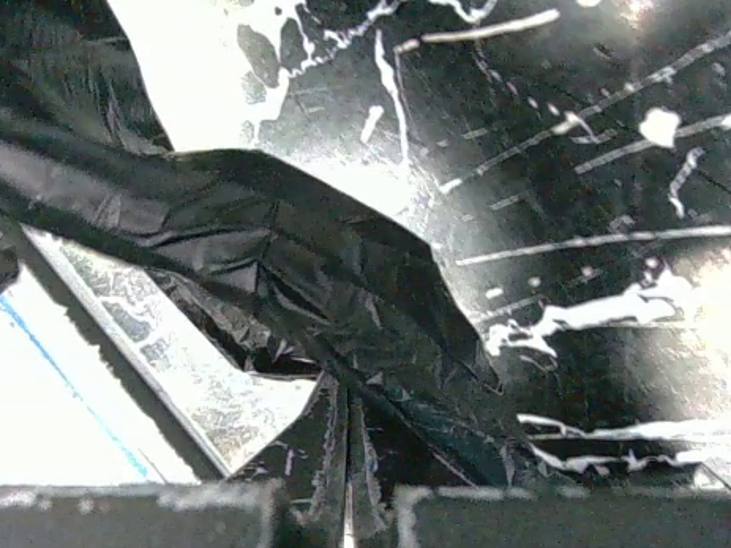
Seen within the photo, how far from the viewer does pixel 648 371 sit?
0.476ft

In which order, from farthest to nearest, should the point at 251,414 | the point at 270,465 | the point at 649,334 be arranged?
1. the point at 251,414
2. the point at 649,334
3. the point at 270,465

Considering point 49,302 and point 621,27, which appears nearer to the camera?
point 621,27

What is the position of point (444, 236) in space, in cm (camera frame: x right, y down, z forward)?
(2.0, -0.9, 15.8)

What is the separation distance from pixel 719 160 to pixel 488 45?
0.160ft

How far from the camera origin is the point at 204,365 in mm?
269

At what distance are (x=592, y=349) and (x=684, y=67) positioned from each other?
0.068 meters

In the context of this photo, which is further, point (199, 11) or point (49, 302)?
point (49, 302)

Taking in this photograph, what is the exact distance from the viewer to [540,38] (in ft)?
0.395

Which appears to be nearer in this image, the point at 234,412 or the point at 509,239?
the point at 509,239

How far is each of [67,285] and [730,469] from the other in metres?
0.290

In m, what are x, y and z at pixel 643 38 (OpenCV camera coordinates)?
(0.049, -0.041, 0.111)

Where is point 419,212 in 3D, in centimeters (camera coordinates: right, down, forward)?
(1.4, -1.5, 15.8)

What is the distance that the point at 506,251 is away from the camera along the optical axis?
0.150 metres

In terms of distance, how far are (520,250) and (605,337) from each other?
1.14 inches

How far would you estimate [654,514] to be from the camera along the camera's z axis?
0.033 meters

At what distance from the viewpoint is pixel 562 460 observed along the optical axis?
0.176m

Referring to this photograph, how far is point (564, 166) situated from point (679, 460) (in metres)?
0.081

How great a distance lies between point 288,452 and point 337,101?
0.308 feet

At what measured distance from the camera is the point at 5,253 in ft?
0.602

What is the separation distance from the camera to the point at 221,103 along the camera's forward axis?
17.8 centimetres

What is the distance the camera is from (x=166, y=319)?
0.265m

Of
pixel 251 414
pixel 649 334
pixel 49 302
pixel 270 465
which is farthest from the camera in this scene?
pixel 49 302
